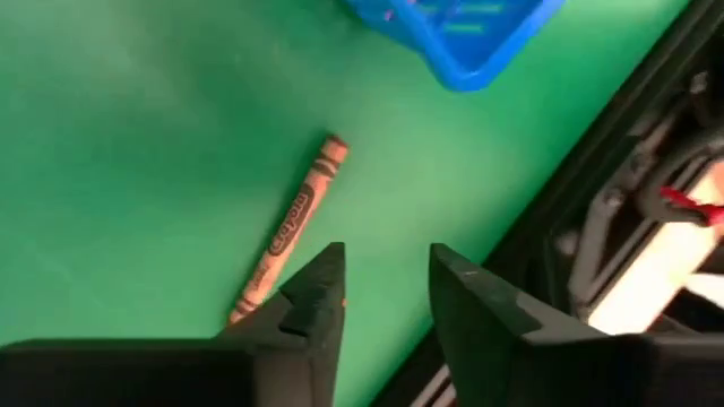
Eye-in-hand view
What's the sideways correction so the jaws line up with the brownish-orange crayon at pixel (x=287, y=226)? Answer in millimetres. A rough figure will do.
37 millimeters to the left.
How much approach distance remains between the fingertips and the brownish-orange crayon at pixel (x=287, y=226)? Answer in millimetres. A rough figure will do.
28 millimeters.
